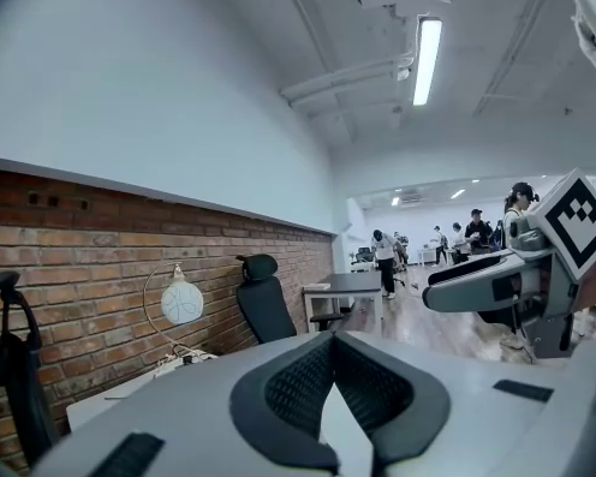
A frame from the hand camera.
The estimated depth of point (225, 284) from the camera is 1.039 m.
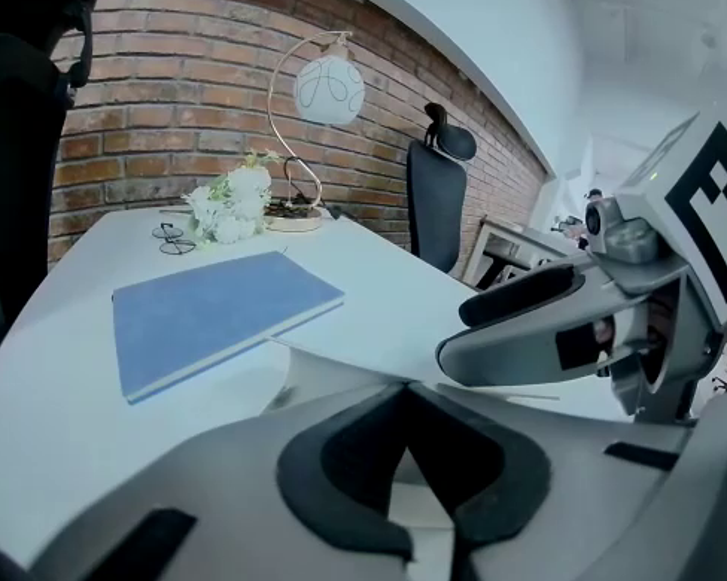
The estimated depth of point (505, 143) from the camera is 1.159 m.
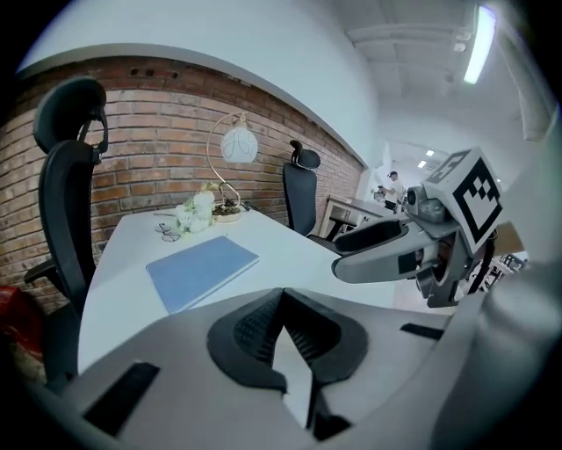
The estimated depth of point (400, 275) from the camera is 0.093 m.
